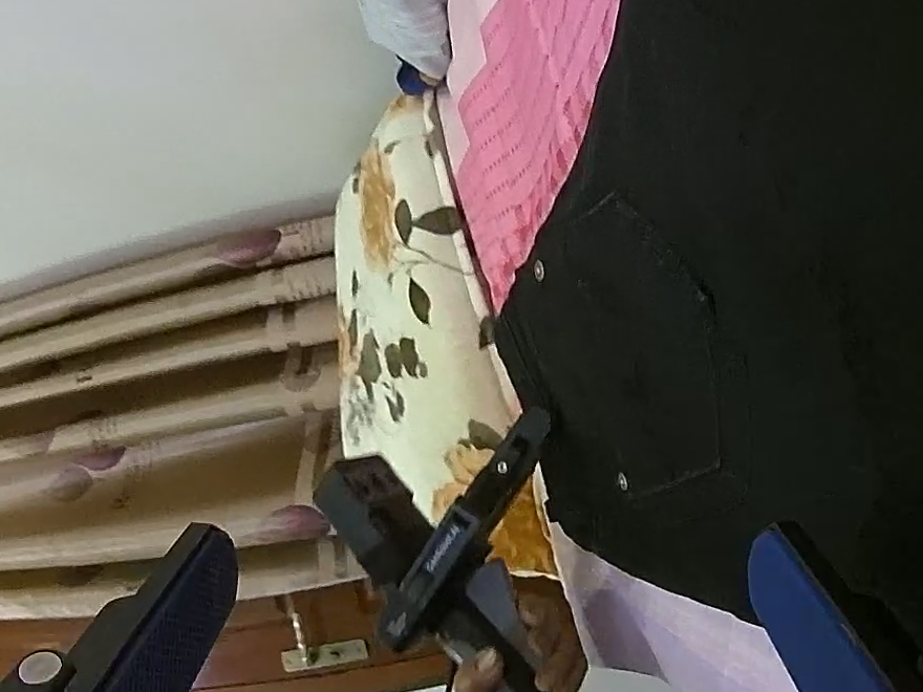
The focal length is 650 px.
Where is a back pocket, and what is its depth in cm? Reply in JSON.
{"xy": [634, 347], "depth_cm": 25.5}
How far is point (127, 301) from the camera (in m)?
1.16
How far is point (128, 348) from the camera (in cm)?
112.6
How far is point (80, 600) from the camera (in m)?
1.05
